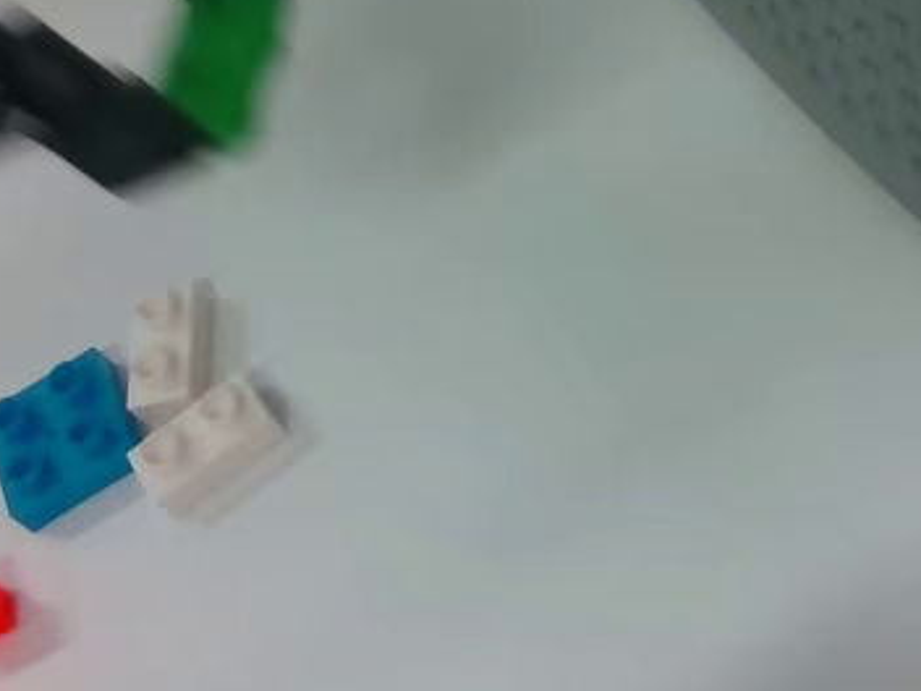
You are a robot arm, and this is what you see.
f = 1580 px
Would someone who claims the blue block @ (x=64, y=438) lies left of the image centre be mistaken?

no

Would moving the blue block @ (x=64, y=438) a bit to the right, as the camera sees it, bring it sideways closer to the small whitish block @ (x=226, y=433)?

yes

